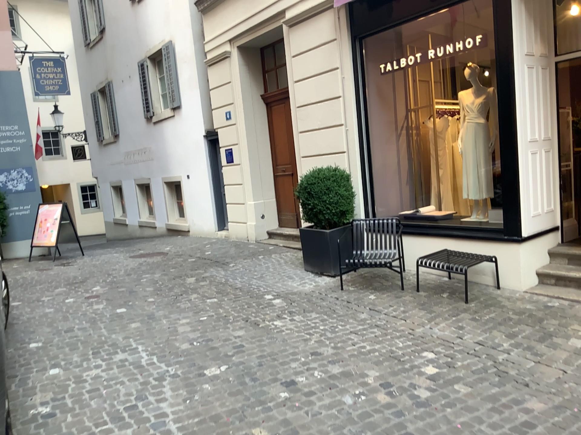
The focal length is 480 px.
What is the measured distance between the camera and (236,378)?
3363 mm

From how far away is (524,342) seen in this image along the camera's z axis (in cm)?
385

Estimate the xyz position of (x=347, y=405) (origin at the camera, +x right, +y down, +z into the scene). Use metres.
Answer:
(0.38, 1.15, 2.95)

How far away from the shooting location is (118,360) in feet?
12.2

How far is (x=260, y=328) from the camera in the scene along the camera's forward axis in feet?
14.4

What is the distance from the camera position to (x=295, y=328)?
435cm

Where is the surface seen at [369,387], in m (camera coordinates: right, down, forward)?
(0.56, 1.12, 3.18)

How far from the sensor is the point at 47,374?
348 centimetres

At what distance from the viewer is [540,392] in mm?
3082

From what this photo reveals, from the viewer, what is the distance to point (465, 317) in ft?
14.6

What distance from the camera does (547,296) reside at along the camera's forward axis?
4688 mm

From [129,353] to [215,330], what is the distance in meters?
0.80

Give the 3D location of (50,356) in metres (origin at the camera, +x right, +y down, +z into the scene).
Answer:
(-1.88, 1.10, 3.84)

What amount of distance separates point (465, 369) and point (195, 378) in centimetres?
191
